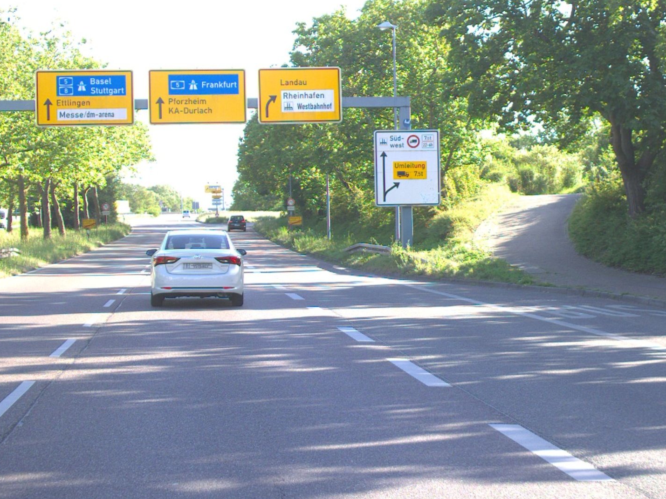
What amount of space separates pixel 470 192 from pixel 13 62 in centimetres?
1893

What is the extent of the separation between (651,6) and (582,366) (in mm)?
21189

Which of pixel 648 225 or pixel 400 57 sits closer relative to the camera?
pixel 648 225

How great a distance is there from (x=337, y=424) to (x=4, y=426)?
8.12 feet

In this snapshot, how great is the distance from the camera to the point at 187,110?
5724 cm

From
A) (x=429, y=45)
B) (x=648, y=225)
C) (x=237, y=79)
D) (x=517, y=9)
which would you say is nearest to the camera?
(x=517, y=9)

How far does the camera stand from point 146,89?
57111 mm

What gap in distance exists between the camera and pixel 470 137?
6550 cm

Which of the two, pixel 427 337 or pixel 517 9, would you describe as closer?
pixel 427 337

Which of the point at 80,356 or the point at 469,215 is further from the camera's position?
the point at 469,215

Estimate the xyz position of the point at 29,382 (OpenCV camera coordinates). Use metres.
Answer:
(-2.86, 1.25, 15.13)

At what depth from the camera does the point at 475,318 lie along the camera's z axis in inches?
1003

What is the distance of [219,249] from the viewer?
2936cm

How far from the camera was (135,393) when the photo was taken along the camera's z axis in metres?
14.2

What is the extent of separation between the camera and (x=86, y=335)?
837 inches

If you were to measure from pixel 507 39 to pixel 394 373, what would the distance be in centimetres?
2391

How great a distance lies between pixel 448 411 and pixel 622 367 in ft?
15.0

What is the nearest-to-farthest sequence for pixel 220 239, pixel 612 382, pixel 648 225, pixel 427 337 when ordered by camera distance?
1. pixel 612 382
2. pixel 427 337
3. pixel 220 239
4. pixel 648 225

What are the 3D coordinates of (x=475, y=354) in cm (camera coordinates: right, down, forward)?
(168, 122, 1876)

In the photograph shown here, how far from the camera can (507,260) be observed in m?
43.9

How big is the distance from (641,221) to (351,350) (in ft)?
88.7

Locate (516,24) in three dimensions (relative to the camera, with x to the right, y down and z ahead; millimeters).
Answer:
(4722, -5759, 40995)

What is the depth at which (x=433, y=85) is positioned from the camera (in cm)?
6342
